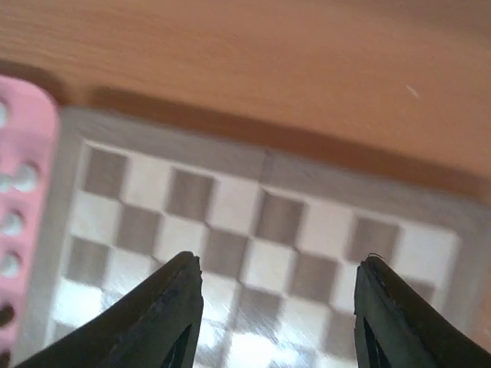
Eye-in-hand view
[request] Does the extended centerline of the gripper come within 4 cm of the chessboard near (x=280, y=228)?
[reply] No
[request] Should the end effector go left or right so it's aligned with the pink tray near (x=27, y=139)?
[reply] left
[request] From the tips of the fingers, how far forward along the approach axis is the chessboard? [centimetres] Leave out the unit.
[reply] 10.8
